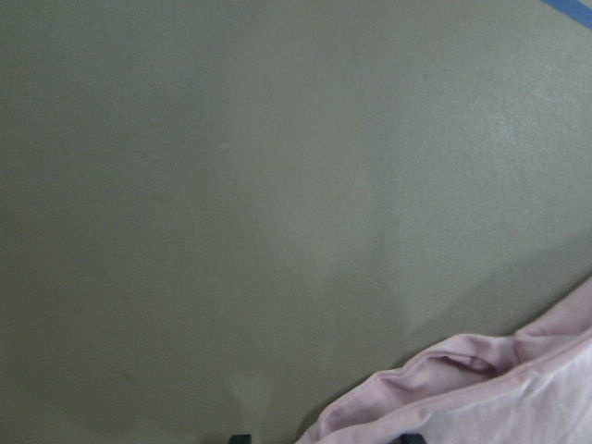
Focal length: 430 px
- Find the distance between the spot at [262, 254] and the camera. Measure in centimeters. Return JSON.
- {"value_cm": 17.0}
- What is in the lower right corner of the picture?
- Pale pink fabric.
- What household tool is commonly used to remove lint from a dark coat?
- A lint roller.
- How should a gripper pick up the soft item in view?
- It should pinch a raised fold gently and lift slowly.
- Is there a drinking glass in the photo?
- No, there is not.
- What's the depth of the rumpled hem located at [481, 370] in this frame? Measure in centimeters. Return JSON.
- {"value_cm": 17.3}
